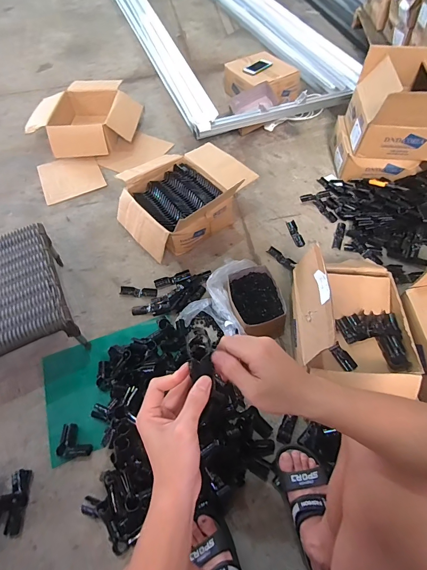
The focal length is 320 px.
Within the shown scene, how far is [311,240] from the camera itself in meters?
1.175

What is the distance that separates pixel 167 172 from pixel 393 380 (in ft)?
3.441

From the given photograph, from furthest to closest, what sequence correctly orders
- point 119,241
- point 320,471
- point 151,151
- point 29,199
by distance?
point 151,151, point 29,199, point 119,241, point 320,471

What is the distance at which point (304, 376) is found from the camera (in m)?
0.395

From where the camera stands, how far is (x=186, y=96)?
1391mm

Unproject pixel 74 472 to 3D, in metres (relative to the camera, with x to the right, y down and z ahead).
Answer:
(-0.345, 0.466, 0.792)

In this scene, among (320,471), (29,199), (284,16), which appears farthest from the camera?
(284,16)

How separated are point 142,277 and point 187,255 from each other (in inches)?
7.11

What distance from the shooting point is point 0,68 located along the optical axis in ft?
6.677

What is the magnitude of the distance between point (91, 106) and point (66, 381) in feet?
4.642

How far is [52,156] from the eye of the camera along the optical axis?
1.493 m

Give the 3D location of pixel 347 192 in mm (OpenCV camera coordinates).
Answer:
(541, -373, 1289)

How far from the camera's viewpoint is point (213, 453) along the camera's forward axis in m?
0.793

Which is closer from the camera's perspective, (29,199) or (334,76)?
(29,199)

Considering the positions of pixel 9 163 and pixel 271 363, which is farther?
pixel 9 163

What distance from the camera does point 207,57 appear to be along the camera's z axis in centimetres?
204.0

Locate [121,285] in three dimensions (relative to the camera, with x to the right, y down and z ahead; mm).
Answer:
(-320, 1, 1111)

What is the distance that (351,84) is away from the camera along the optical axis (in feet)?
4.796

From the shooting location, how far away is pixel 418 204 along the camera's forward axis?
1162 millimetres

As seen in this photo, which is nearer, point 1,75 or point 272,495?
point 272,495

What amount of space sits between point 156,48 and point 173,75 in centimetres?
35.7

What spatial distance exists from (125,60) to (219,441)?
2179mm

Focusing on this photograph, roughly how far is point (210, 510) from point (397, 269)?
3.061 feet
